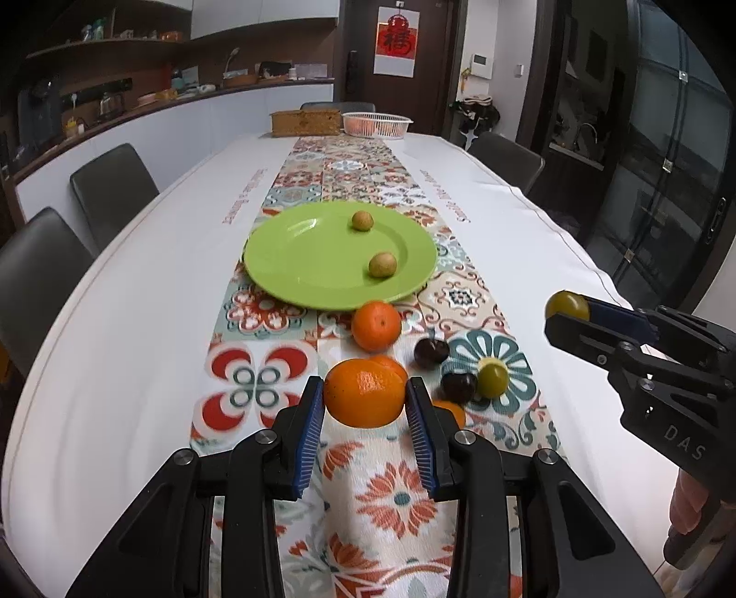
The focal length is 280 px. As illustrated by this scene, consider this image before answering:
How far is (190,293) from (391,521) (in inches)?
11.25

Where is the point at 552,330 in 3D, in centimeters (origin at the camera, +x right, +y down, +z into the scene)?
(9.6, 0.9, 12.2)

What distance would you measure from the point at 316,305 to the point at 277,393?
0.080 m

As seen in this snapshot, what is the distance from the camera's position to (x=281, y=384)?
0.204 metres

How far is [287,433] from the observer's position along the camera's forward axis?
0.082 meters

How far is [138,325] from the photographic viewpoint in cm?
22.9

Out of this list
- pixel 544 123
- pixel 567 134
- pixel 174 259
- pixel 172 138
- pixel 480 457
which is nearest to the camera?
pixel 480 457

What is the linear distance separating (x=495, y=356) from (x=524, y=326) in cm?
6.3

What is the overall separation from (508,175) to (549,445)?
0.729 meters

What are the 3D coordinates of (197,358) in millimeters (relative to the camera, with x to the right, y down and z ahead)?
(-145, 40, 213)

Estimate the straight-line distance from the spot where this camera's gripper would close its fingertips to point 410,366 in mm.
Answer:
101

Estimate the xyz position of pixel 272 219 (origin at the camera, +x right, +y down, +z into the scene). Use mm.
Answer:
(-120, -121, 340)

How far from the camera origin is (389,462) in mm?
169

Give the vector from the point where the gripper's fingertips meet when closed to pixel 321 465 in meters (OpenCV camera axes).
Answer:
(-0.028, 0.065, 0.033)

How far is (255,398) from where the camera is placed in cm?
19.4

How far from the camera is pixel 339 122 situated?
839 mm

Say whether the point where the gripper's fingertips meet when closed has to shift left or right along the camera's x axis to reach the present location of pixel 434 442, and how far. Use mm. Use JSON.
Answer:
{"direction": "right", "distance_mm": 22}

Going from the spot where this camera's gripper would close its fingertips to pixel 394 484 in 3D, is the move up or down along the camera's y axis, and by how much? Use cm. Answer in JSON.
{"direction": "down", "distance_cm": 7.6}

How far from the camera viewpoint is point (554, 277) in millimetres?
340

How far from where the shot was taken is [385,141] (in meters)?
0.835

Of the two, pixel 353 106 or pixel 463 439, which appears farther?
pixel 353 106

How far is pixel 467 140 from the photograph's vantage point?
5.770ft

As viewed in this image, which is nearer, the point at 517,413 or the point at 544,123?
the point at 517,413

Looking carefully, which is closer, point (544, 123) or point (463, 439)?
point (463, 439)

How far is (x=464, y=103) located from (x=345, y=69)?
3.130 ft

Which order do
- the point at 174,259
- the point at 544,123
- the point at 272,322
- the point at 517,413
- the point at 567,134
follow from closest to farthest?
the point at 517,413
the point at 272,322
the point at 174,259
the point at 544,123
the point at 567,134

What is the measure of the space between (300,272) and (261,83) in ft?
6.342
